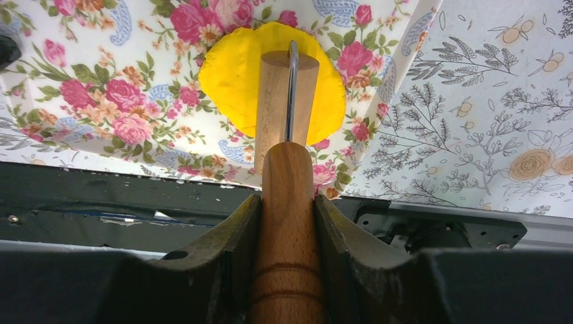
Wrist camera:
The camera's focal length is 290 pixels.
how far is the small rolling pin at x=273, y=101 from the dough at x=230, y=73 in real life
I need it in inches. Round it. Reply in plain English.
I'd say 2in.
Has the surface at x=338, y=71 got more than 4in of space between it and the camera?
Yes
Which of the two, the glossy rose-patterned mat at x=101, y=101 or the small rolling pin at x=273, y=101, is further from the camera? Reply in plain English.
The glossy rose-patterned mat, I'd say.
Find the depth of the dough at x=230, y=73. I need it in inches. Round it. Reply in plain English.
Estimated at 9in.
